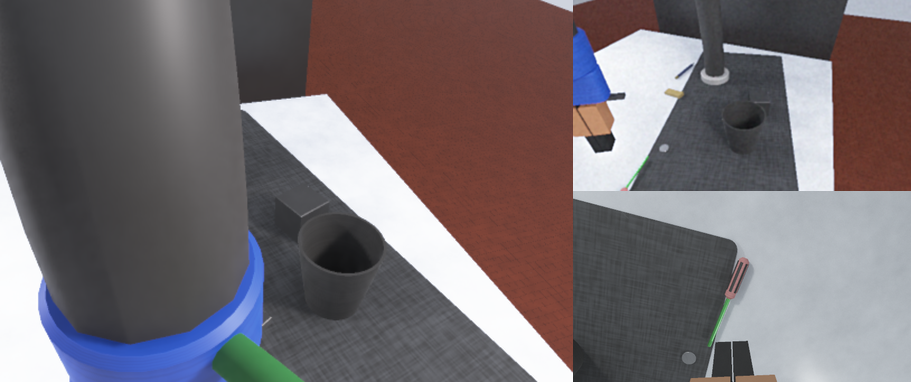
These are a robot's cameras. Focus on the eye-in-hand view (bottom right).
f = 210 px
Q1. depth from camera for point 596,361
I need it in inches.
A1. About 10.7 inches

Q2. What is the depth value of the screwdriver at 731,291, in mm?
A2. About 243 millimetres

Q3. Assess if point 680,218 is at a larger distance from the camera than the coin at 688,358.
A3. No

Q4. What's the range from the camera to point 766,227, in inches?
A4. About 9.4 inches

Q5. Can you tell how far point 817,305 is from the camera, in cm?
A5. About 27.0 centimetres

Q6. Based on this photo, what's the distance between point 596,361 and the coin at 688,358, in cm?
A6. About 12.6 centimetres

